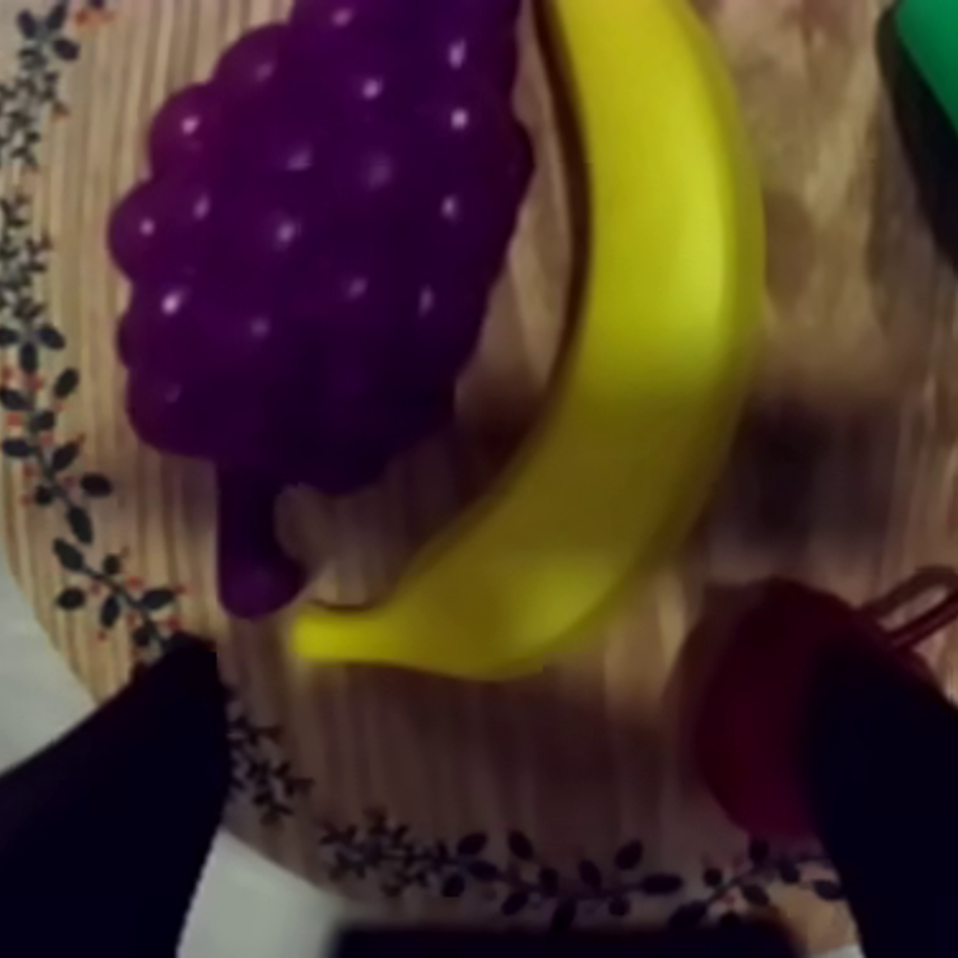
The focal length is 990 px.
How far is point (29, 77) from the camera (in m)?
0.197
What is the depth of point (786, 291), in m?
0.197
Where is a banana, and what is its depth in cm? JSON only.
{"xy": [643, 383], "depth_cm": 17.1}
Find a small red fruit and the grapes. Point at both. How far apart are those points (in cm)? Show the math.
Small red fruit: pixel (752, 704), depth: about 17.4 cm
Grapes: pixel (322, 240), depth: about 15.4 cm
Difference in the image plane: about 10.9 cm
Depth difference = 17.4 - 15.4 = 2.0 cm
Total distance = sqrt(difference in the image plane^2 + depth difference^2) = sqrt(10.9^2 + 2.0^2) = 11.1 cm
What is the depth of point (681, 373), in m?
0.169
